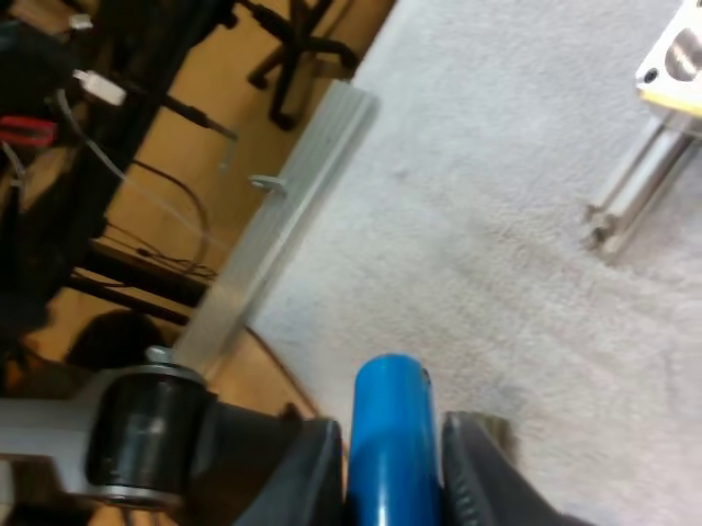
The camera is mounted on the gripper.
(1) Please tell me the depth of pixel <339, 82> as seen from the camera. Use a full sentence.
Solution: Pixel <339, 82> lies at roughly 70.3 cm from the camera.
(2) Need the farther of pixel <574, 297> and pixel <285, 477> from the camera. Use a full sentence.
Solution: Of pixel <574, 297> and pixel <285, 477>, the camera is farther from pixel <574, 297>.
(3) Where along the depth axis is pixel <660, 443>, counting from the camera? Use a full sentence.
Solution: From where the picture was taken, pixel <660, 443> is about 34.6 cm away.
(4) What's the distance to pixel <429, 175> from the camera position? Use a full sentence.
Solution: The estimated depth of pixel <429, 175> from the camera is 56.3 cm.
